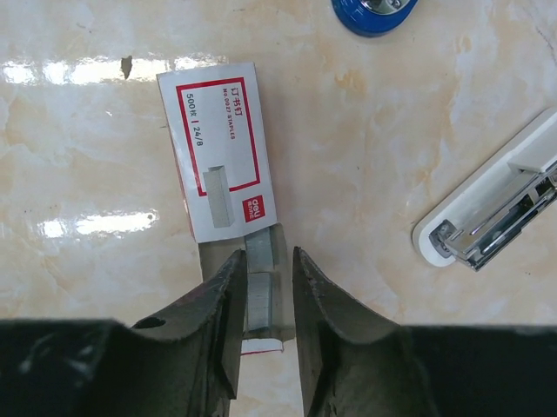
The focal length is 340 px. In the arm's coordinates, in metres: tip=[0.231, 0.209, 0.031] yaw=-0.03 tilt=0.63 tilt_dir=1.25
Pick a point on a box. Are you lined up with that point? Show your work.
Box: pixel (211, 102)
Going straight down, the gripper lands at: (262, 242)
Offset right in the image ≈ -0.023 m
Offset up in the image ≈ 0.064 m
Image right, in the arm's axes = (cos(yaw), sin(yaw)) = (cos(-0.03), sin(-0.03)) = (1.000, -0.030)
Image up, in the arm's axes = (-sin(yaw), cos(yaw)) = (0.030, 1.000)
Move = offset right × image right + offset up × image up = -0.023 × (1.000, -0.030) + 0.064 × (0.030, 1.000) = (-0.021, 0.065) m
Target = tip + move = (0.231, 0.209) + (-0.021, 0.065) = (0.210, 0.274) m
Length of the move = √((-0.021)² + 0.065²) = 0.068 m
Lined up (within 0.02 m)? 0.068 ≥ 0.02, so no
